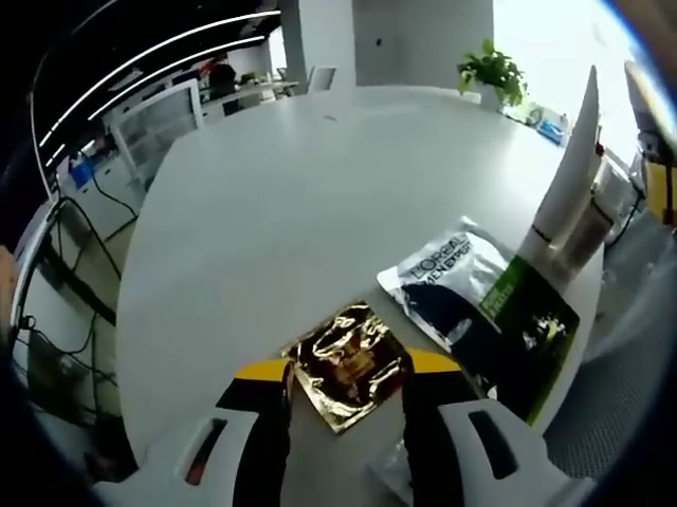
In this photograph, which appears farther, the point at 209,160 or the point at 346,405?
the point at 209,160

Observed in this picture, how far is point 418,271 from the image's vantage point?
156 mm

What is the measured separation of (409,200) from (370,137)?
19.6cm

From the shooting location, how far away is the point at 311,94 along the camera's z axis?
821 millimetres

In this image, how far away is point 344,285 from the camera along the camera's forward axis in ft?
0.516

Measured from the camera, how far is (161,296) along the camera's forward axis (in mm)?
156

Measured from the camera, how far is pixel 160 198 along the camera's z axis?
0.954 ft

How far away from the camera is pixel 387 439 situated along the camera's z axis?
0.088 metres

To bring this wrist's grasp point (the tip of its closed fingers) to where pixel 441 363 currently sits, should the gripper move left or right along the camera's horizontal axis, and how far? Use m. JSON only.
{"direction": "right", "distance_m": 0.045}

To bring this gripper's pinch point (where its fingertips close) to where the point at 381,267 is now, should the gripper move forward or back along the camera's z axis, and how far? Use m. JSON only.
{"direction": "forward", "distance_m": 0.041}

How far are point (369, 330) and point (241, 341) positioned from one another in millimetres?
85

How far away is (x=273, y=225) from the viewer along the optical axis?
20.6cm

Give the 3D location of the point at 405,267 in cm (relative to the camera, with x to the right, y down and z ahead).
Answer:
(4.6, 1.1, 16.1)

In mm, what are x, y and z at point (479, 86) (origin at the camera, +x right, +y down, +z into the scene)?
(676, -828, 718)

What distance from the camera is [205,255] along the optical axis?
18.6 centimetres

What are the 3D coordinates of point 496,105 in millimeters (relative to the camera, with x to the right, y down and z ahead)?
(723, -698, 693)

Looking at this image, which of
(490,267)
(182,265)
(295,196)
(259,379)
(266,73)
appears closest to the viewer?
(259,379)

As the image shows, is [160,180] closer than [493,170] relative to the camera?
No

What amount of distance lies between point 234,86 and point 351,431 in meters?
4.105

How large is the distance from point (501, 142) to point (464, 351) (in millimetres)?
505

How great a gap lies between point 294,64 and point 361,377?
314.0 centimetres

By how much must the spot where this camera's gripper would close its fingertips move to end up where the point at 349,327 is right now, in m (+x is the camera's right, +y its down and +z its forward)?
(0.007, -0.004, 0.010)

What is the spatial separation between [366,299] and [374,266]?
29 mm

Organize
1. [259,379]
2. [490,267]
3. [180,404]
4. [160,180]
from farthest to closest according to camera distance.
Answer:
[160,180] > [490,267] > [180,404] > [259,379]

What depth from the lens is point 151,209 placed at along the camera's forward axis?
0.269m

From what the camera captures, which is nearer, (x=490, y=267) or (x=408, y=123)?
(x=490, y=267)

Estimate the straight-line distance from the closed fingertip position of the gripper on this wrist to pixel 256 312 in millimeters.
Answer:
63
